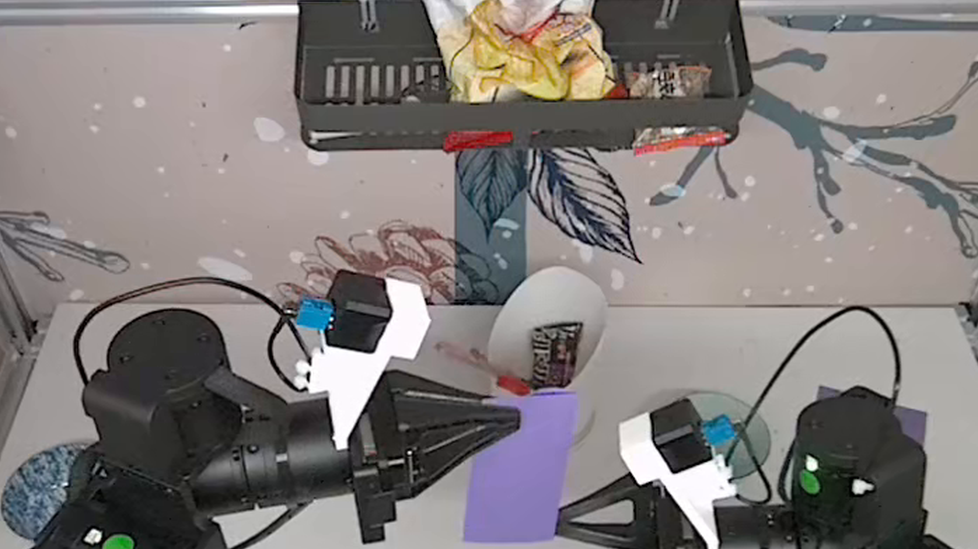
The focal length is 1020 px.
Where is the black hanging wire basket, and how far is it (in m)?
(369, 72), 0.961 m
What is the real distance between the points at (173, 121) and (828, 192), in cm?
74.9
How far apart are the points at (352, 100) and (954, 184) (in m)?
0.721
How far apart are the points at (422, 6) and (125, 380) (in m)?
0.538
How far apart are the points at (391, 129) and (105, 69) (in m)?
0.335
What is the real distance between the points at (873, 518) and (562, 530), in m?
0.206
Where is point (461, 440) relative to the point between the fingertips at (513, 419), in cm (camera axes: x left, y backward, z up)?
3.0, -0.2, -1.2
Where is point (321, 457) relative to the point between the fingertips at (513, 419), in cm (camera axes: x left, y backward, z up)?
10.7, 4.1, -2.0
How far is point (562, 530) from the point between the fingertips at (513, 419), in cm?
13.3
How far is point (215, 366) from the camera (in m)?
0.493
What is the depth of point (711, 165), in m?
1.153
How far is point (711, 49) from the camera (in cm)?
95.3
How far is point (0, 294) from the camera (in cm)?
122.0
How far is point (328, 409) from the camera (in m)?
0.565
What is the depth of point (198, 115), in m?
1.086
